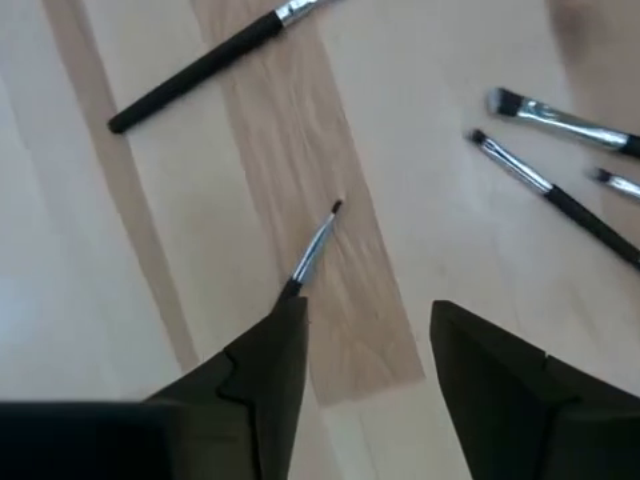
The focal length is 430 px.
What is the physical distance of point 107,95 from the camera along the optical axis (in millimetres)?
185

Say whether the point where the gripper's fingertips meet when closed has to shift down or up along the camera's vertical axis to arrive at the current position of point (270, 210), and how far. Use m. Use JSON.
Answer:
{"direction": "up", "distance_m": 0.031}

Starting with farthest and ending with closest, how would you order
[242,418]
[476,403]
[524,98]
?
[524,98] → [476,403] → [242,418]

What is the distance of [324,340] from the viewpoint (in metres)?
0.18

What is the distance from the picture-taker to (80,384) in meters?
0.19

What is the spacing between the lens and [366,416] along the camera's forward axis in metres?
0.18

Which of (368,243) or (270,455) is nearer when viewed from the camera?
(270,455)

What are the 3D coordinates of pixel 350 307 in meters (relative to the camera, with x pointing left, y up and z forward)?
(-0.012, -0.028, 0.180)

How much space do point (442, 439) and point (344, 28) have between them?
0.17 meters

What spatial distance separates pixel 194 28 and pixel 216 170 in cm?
5.9

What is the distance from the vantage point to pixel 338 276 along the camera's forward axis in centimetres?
18.0

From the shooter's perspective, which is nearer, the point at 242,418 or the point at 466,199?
the point at 242,418

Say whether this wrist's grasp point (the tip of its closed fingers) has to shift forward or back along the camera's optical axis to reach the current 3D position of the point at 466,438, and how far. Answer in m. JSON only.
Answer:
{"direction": "back", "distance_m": 0.024}

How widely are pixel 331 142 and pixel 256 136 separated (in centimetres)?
3.1

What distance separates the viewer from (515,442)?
0.220ft

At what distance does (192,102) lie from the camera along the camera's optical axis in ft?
0.60

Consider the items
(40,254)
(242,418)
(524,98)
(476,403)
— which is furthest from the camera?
(40,254)

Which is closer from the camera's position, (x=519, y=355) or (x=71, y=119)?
(x=519, y=355)

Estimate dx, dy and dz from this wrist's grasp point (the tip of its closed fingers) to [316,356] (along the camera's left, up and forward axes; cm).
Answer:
(1.4, -3.0, 7.4)

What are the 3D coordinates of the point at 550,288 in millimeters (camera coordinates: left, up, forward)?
(-93, -20, 172)

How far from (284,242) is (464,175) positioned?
0.08 m

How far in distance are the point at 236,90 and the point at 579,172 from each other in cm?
14.2

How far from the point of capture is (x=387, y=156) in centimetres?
17.6

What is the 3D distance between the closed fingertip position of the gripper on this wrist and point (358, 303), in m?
0.07

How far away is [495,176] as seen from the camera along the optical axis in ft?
0.56

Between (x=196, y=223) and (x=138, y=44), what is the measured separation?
0.08 metres

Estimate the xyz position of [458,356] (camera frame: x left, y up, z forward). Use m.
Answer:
(-0.028, -0.024, 0.087)
